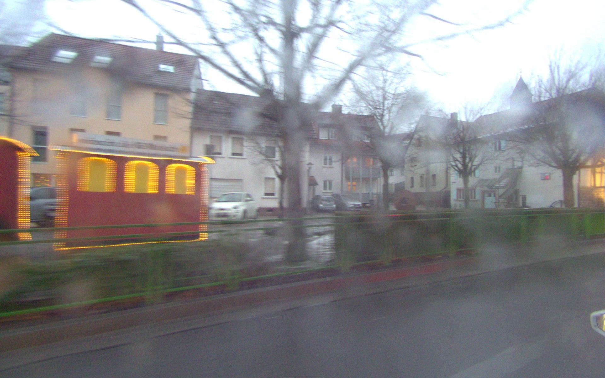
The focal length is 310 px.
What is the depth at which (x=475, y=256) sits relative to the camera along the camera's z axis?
6.79 metres

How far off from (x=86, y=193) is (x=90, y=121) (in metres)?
17.5

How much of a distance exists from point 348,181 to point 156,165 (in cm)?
2921

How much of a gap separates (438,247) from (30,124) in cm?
2411

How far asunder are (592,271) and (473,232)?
2167mm

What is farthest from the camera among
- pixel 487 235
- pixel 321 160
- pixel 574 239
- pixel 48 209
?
pixel 321 160

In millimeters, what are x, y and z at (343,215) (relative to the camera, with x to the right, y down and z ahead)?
(693, 422, 5598)

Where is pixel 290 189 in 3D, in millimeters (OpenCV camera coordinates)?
(-279, -32, 5964)

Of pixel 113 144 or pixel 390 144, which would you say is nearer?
pixel 113 144

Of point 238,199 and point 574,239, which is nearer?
point 574,239

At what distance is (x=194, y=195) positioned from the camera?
302 inches

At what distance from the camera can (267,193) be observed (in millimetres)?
24810

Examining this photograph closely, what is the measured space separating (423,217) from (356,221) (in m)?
1.81

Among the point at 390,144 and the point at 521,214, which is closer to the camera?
the point at 521,214

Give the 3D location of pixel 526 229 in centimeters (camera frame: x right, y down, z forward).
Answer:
(630, 103, 881)

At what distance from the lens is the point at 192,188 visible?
7649mm

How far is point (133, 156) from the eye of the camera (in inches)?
271

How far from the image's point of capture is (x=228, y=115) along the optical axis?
285 inches

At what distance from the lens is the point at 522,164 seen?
28002 millimetres

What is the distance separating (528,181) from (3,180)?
1320 inches

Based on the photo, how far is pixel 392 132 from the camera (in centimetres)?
1992

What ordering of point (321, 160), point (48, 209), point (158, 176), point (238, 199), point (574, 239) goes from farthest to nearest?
point (321, 160) → point (238, 199) → point (48, 209) → point (574, 239) → point (158, 176)

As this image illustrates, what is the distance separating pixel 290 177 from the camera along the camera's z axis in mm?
5984
